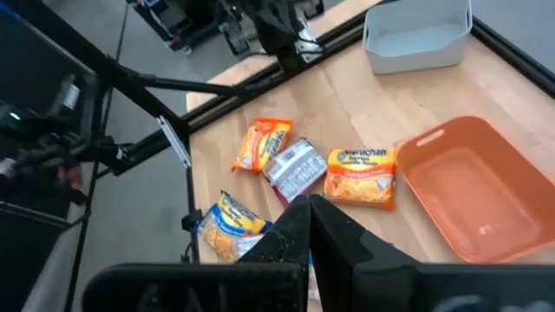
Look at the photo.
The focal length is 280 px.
What margin of depth does point (241,116) have over point (362,196)?
Answer: 27.8 cm.
Please tell me the depth of point (524,186) as seen from the camera.
Answer: 39.3 cm.
Identify whichever of point (60,276) and point (207,186) lies farther from the camera.
Answer: Point (60,276).
Which sits closer to the camera, point (10,54) or point (129,252), in this frame?
Answer: Point (129,252).
Roughly how far is point (60,276) from point (241,116) in the actual scene?
Answer: 210.4 cm.
